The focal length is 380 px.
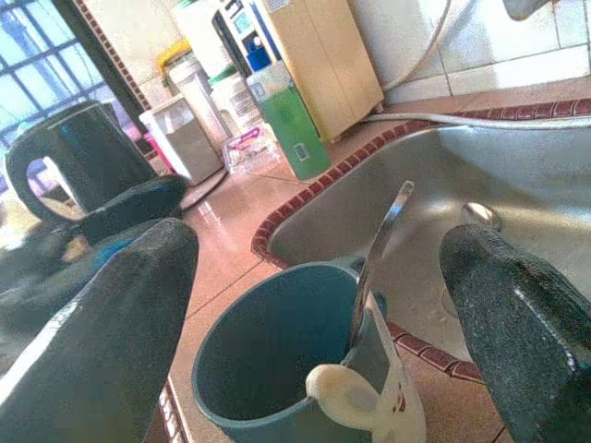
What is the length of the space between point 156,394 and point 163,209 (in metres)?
0.170

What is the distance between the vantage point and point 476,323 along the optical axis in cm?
8.3

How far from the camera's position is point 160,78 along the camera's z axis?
1044mm

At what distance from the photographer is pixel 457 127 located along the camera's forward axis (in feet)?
1.630

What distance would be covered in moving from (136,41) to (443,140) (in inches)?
34.75

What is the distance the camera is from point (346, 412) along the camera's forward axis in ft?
0.410

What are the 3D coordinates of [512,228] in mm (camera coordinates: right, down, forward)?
(284, 15, 490)

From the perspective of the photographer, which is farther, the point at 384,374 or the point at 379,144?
the point at 379,144

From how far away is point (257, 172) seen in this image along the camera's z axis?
746 mm

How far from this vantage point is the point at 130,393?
64 mm

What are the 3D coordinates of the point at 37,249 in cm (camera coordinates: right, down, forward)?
(-13.7, 1.7, 19.4)

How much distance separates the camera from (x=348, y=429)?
128 mm

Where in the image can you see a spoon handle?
(378,259)

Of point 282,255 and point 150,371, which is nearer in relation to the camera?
point 150,371

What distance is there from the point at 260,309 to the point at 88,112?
567 millimetres

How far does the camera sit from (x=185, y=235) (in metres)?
0.090

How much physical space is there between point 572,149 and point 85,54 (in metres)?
1.181

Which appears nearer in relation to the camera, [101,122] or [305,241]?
[305,241]
